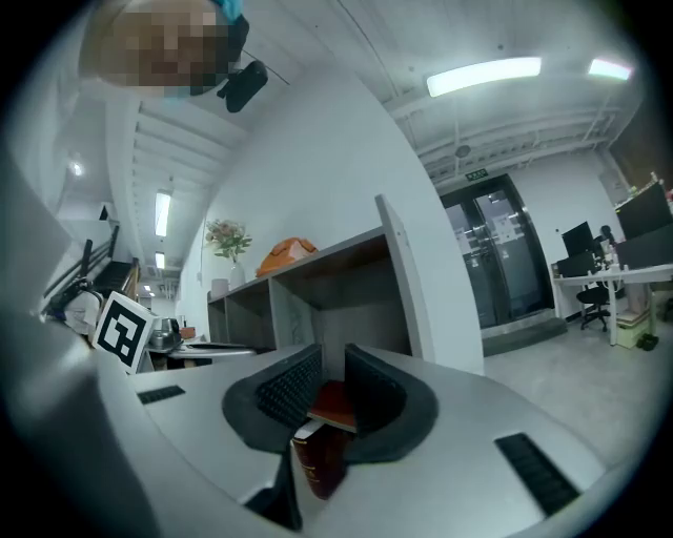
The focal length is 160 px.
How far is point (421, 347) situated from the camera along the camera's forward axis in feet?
0.498

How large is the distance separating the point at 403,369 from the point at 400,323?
247 mm

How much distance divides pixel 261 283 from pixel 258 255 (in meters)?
0.304

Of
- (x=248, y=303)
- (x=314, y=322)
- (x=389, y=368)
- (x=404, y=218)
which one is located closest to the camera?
(x=389, y=368)

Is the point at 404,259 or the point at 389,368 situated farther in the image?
the point at 404,259

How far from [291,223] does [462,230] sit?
3.031m

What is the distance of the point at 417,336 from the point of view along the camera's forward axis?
155mm

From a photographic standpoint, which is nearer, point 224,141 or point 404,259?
point 404,259

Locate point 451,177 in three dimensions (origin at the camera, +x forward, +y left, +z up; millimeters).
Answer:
(2081, -1918, 1491)

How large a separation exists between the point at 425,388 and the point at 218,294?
0.837 m

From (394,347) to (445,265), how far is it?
0.185 metres

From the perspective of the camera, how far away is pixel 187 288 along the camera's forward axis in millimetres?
2018

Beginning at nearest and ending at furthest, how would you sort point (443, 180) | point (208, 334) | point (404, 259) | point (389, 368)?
point (389, 368) → point (404, 259) → point (208, 334) → point (443, 180)

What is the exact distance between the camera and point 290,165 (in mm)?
571

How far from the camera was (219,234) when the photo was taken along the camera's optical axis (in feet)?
1.723

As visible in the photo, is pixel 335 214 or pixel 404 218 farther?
pixel 335 214

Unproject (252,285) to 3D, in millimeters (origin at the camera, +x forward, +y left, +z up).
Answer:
(380, 212, -47)

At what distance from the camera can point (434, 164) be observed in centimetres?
193.6

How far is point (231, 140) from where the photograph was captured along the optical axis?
4.200 ft

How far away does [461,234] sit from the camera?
2.346m

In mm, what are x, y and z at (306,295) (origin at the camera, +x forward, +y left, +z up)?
(389, 72, -72)

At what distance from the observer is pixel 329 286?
390mm

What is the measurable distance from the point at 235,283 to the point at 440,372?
0.666m
